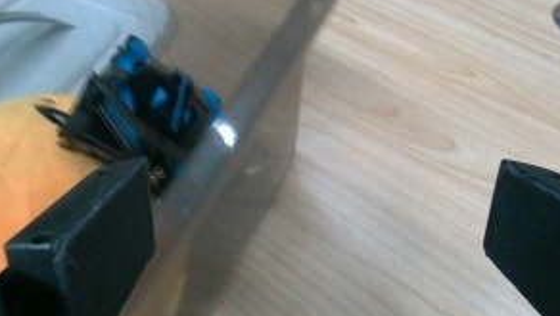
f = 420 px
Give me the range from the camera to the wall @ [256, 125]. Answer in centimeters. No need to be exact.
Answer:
Roughly 13 cm.
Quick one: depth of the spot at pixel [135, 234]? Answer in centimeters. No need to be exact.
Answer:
Roughly 8 cm.
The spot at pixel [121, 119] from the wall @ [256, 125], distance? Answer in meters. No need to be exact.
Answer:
Roughly 0.06 m.
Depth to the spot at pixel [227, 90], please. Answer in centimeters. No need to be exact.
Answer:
Roughly 30 cm.
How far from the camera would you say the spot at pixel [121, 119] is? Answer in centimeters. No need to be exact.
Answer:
Roughly 16 cm.
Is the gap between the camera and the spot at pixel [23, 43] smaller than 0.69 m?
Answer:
Yes.
